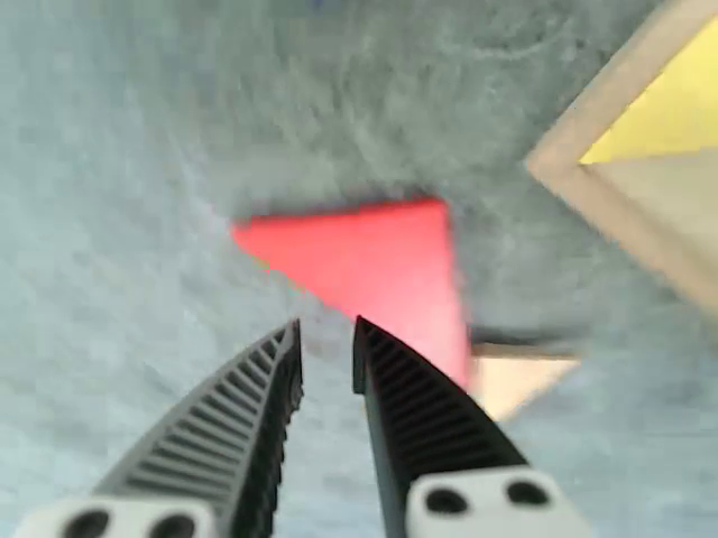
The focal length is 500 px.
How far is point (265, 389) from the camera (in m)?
0.101
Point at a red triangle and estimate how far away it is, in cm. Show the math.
Pixel: (377, 262)
Edges: (345, 313), (413, 202)
Apparent span = sqrt((413 - 345)^2 + (313 - 202)^2) = 130 px
True span ≈ 4.5 cm
Depth = focal length * true span / apparent span = 500 * 4.5 / 130 = 17.3 cm
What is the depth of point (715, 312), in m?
0.160
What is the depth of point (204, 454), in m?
0.085
